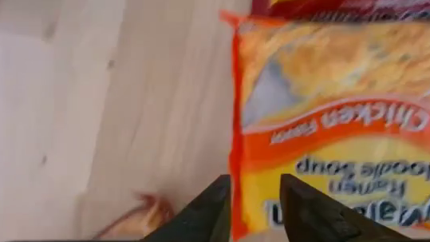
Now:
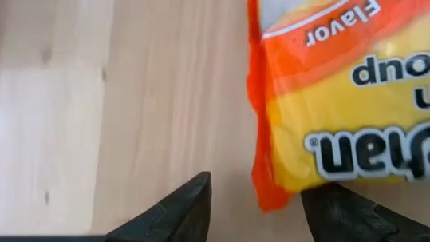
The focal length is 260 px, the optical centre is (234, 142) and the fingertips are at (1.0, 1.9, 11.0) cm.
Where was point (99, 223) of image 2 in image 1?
[95, 188]
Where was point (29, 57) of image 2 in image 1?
[30, 26]
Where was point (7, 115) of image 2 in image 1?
[3, 79]
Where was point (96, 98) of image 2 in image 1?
[101, 83]
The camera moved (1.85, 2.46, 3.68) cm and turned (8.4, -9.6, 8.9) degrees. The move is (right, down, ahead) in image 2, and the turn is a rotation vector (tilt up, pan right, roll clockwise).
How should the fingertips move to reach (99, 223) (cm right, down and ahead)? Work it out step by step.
Same point in image 1: (95, 188)
Lens distortion: small
Corrected for the turn = (95, 188) rotated by (-8.4, 9.6, -8.9) degrees = (153, 241)
Disparity in x = 153 − 99 = 54 px
Pixels from centre = 153 − 234 = -81 px
Depth = (focal length × move right − pixels from centre × move ahead) / disparity = (260 × 1.85 − (-81) × 3.68) / 54 = (481 − (-298.08)) / 54 = 779.08 / 54 = 14.4 cm
Right of the camera = (x − centre x) × depth / focal length = (99 − 234) × 14.4 / 260 = -7.5 cm
Down from the camera = (y − centre y) × depth / focal length = (223 − 142) × 14.4 / 260 = 4.5 cm
Offset = (right, down, depth) − fingertips = (-7.5, 4.5, 14.4) − (1.0, 1.9, 11.0) = (-8.5, 2.6, 3.4) cm
Between the fingers? no
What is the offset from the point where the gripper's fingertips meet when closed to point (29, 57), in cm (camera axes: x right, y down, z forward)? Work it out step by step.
Same point in image 1: (30, 26)
Lens distortion: small
Corrected for the turn = (30, 26) rotated by (-8.4, 9.6, -8.9) degrees = (89, 103)
Disparity in x = 89 − 29 = 60 px
Pixels from centre = 89 − 234 = -145 px
Depth = (focal length × move right − pixels from centre × move ahead) / disparity = (260 × 1.85 − (-145) × 3.68) / 60 = (481 − (-533.6)) / 60 = 1014.6 / 60 = 16.9 cm
Right of the camera ≈ -13.6 cm
Down from the camera ≈ -5.7 cm
Offset = (right, down, depth) − fingertips = (-13.6, -5.7, 16.9) − (1.0, 1.9, 11.0) = (-14.6, -7.6, 5.9) cm
Between the fingers? no
